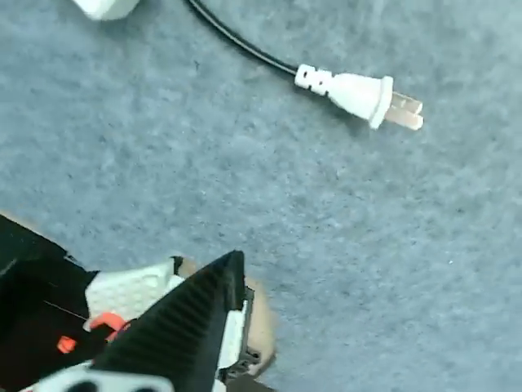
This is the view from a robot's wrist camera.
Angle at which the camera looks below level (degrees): 57
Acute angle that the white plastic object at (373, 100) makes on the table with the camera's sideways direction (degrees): 22
